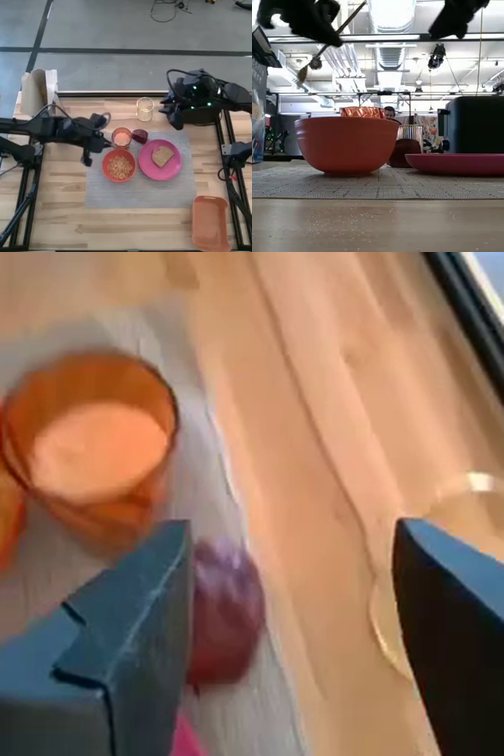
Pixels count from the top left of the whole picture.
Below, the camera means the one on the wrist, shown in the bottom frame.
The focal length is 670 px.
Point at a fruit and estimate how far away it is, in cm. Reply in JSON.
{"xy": [222, 598], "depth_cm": 34.8}
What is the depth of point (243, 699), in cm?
37.7
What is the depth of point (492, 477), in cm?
45.2
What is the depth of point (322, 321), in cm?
51.8
